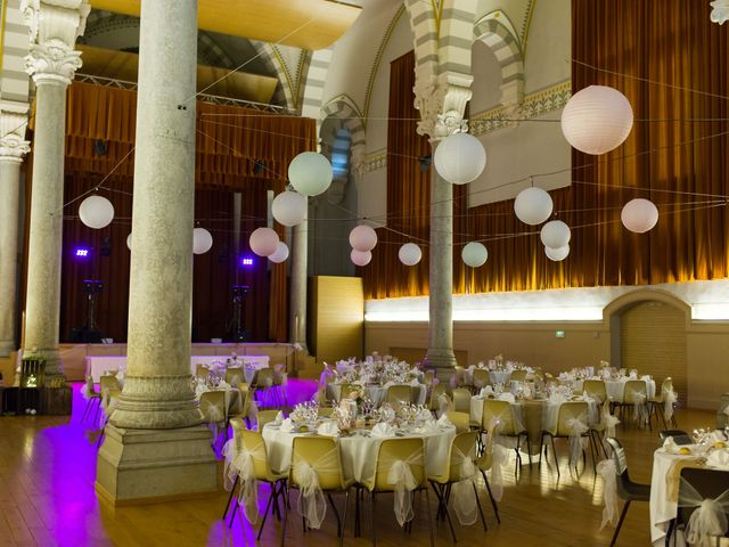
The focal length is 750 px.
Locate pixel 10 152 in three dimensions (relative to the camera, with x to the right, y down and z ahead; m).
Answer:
(-7.20, -2.47, 15.34)

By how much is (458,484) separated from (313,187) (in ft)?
13.5

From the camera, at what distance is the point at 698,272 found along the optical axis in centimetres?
1302

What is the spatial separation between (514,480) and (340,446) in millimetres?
2509

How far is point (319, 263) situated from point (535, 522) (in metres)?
18.9

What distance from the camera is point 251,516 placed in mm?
5312

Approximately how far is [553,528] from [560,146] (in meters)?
11.8

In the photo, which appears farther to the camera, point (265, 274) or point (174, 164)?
point (265, 274)

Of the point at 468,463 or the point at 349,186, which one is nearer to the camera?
the point at 468,463

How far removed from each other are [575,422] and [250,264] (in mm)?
15531

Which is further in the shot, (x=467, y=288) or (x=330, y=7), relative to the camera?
(x=467, y=288)

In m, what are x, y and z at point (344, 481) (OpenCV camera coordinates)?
(-0.14, 1.47, 5.34)

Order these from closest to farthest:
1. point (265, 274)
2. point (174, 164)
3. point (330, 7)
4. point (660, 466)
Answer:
point (660, 466), point (174, 164), point (330, 7), point (265, 274)

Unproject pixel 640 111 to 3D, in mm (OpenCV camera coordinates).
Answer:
(5230, -3073, 14266)

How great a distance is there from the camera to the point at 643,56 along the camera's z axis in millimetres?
14289

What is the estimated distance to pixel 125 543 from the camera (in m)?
4.86

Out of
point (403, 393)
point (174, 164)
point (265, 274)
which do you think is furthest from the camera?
point (265, 274)

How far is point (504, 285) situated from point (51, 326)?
9.85m

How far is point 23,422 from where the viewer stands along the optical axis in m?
10.5

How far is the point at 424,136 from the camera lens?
1980cm

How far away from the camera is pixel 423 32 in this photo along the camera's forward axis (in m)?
14.0

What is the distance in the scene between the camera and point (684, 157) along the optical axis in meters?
13.4

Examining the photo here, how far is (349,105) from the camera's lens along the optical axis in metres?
23.0
